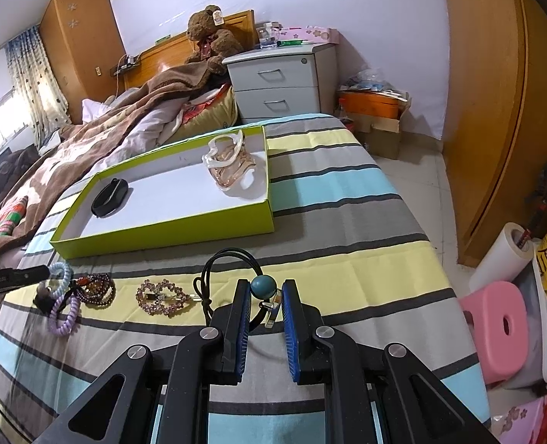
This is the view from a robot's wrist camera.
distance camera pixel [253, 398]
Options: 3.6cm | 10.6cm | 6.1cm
10.6cm

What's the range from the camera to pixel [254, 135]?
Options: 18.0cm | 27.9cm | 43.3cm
27.9cm

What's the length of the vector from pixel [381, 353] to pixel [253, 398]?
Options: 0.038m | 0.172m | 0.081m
0.081m

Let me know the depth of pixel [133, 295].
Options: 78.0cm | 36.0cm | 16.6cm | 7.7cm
16.6cm

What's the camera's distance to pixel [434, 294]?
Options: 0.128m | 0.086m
0.128m

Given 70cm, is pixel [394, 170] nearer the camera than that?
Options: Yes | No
No

